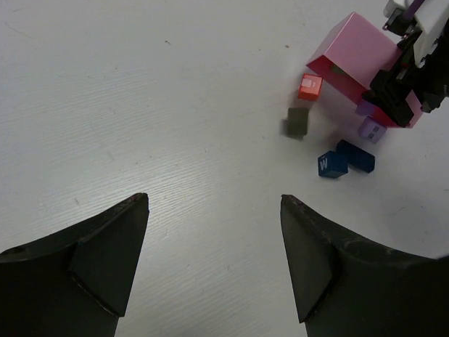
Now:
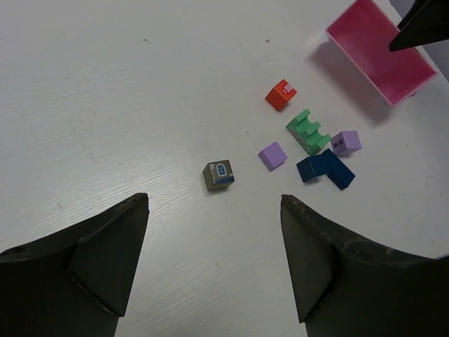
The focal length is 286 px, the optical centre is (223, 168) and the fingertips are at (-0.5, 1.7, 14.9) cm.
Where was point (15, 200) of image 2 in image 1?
[34, 194]
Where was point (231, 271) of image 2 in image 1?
[242, 275]
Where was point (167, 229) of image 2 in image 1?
[180, 230]
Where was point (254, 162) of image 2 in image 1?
[269, 167]
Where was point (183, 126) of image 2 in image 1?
[200, 128]
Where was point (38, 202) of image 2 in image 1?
[56, 196]
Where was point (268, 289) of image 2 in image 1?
[279, 294]
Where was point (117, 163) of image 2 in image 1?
[134, 161]
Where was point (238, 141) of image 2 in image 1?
[254, 145]
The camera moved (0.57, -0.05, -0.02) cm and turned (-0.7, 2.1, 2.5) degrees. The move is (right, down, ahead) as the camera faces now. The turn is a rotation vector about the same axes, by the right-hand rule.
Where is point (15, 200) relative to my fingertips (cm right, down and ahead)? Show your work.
Same point in image 1: (34, 194)
Lens distortion: small
Without the rotation = (34, 194) rotated by (0.7, -2.1, -2.5) degrees = (20, 200)
Disparity in x = 20 - 15 = 5 px, too small to triangulate
Depth ≈ 29.9 cm
Right of the camera ≈ -22.0 cm
Down from the camera ≈ 3.4 cm
From the fingertips = (right, down, depth) - fingertips = (-22.0, 3.4, 29.9) - (-0.5, 1.7, 14.9) = (-21.5, 1.7, 15.0) cm
Is that point where the fingertips would close? no
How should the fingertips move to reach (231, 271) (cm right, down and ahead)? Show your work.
Same point in image 1: (242, 275)
Lens distortion: small
Without the rotation = (242, 275) rotated by (0.7, -2.1, -2.5) degrees = (236, 270)
Disparity in x = 236 - 231 = 5 px, too small to triangulate
Depth ≈ 34.5 cm
Right of the camera ≈ 1.0 cm
Down from the camera ≈ 12.6 cm
From the fingertips = (right, down, depth) - fingertips = (1.0, 12.6, 34.5) - (-0.5, 1.7, 14.9) = (1.5, 10.9, 19.6) cm
Is that point where the fingertips would close? no
